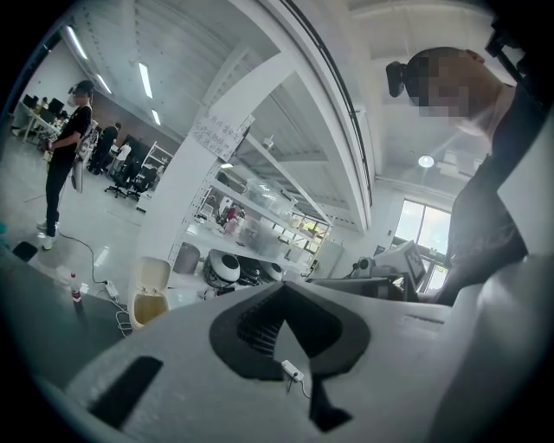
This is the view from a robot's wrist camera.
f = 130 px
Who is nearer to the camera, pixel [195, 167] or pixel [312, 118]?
Pixel [195, 167].

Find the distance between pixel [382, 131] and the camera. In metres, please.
I'd say 2.97 meters.

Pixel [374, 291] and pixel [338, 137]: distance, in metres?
Estimated: 1.91 meters.

